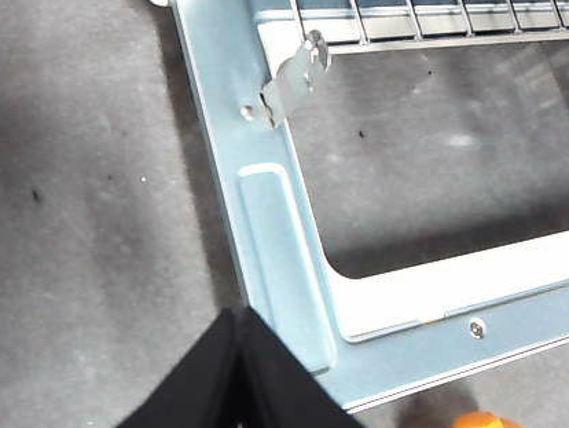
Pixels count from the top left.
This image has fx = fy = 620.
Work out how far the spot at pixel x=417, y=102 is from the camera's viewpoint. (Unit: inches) 12.5
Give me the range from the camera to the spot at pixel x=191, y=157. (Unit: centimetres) 26.0
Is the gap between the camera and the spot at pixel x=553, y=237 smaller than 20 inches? yep
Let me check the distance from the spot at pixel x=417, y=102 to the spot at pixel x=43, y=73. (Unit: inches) 7.1
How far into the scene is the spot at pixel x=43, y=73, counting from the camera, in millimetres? 243
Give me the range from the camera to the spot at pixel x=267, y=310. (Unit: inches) 8.2
